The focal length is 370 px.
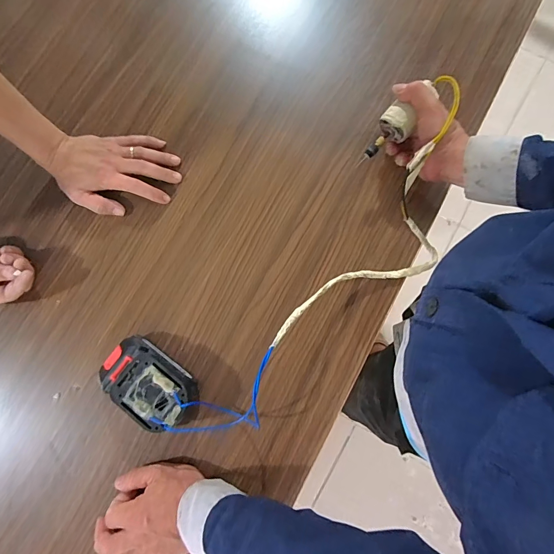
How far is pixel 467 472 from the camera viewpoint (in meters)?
0.212

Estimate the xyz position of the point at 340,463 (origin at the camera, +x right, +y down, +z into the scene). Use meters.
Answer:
(0.224, 0.662, 1.312)

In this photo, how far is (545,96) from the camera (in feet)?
4.889

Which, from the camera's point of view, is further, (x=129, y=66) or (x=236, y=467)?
(x=129, y=66)

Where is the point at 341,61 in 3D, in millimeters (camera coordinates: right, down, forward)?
(103, -345, 591)

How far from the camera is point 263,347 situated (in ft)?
1.653

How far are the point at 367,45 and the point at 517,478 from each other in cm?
62.6

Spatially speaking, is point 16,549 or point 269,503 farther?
point 16,549

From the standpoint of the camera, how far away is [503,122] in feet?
5.037

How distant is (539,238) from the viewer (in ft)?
0.979

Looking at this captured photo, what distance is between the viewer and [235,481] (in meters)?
0.463

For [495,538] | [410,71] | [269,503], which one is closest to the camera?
[495,538]

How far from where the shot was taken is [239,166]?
54.1 centimetres

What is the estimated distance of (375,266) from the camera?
0.515 metres

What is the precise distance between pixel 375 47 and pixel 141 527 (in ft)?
2.429

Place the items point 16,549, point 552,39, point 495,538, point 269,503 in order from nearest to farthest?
point 495,538
point 269,503
point 16,549
point 552,39

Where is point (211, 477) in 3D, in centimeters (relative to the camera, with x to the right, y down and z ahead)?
(-8.2, 25.1, 46.3)

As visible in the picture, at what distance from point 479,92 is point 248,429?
23.77 inches

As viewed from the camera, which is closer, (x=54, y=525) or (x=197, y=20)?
(x=54, y=525)

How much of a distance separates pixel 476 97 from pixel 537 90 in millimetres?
1269

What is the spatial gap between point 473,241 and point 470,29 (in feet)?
1.456

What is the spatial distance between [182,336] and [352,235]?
0.909 ft

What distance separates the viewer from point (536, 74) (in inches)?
58.27
